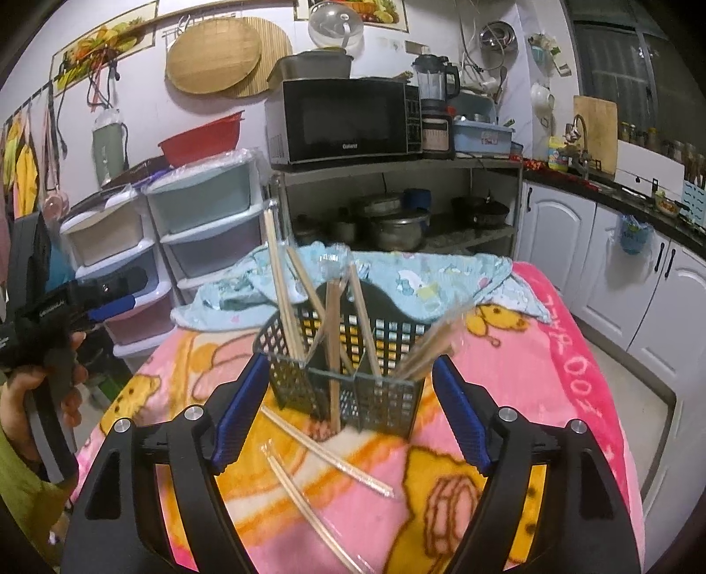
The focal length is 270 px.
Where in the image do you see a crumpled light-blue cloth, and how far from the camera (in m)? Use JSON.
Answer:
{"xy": [415, 278], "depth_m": 0.513}

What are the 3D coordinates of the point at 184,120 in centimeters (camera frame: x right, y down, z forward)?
(-64.0, -65.2, 74.5)

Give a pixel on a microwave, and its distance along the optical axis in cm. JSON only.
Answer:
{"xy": [344, 119], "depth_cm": 68.5}

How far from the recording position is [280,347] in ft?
1.029

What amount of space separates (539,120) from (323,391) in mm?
1847

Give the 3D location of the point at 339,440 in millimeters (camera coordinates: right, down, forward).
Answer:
(-12, 175, 281)

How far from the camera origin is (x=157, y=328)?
77.3cm

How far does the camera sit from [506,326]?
412 mm

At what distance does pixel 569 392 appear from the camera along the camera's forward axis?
273 millimetres

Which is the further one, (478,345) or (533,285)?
(533,285)

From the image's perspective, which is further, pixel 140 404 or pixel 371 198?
pixel 371 198

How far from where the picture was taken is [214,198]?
66.9 cm

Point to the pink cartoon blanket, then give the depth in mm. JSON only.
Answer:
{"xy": [534, 389], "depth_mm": 296}

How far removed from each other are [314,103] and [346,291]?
63.7 cm

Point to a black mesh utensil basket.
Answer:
(344,353)

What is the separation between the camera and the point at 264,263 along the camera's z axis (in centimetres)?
65.2

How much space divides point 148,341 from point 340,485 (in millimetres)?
882

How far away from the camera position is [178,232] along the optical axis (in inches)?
26.71

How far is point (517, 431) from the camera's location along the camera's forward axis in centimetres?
6.3

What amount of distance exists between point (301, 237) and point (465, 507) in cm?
99.1

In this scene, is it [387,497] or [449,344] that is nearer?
[449,344]
